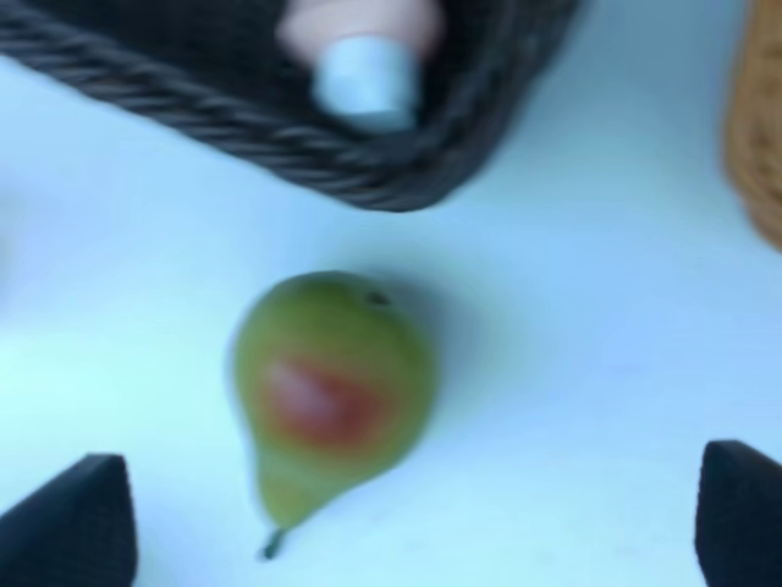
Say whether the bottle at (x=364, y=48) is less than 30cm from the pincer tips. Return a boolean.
True
